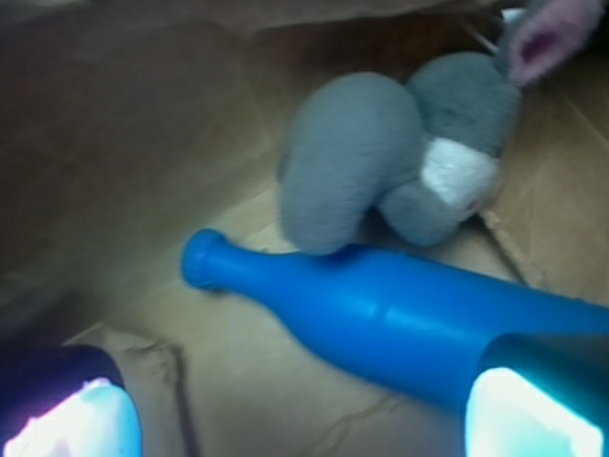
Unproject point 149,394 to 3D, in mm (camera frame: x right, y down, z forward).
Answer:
(-43, 47, 125)

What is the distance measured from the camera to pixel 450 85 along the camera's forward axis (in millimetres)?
100

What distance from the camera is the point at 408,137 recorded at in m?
0.098

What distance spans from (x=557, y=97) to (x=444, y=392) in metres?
0.098

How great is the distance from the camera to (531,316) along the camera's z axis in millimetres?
96

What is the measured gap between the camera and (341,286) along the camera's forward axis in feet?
0.349

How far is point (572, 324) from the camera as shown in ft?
0.308

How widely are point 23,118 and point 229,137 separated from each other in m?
0.056

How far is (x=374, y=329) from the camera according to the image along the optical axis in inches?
4.04

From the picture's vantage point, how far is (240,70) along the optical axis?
12.7 centimetres

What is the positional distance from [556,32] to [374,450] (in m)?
0.106

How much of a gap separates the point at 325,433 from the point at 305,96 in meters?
0.097

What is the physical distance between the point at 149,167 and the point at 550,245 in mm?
117

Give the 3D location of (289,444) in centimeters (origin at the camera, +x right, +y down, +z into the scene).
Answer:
(-0.4, 5.8, 12.0)

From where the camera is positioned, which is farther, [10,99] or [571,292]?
[571,292]

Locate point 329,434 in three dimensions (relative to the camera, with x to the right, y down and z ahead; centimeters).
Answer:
(0.7, 5.5, 12.0)

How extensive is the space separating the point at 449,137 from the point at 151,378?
0.333ft

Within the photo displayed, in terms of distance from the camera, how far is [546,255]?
0.415ft

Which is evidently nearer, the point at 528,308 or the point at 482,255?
the point at 528,308

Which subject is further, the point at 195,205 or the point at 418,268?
the point at 195,205

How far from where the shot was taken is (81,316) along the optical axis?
0.133m
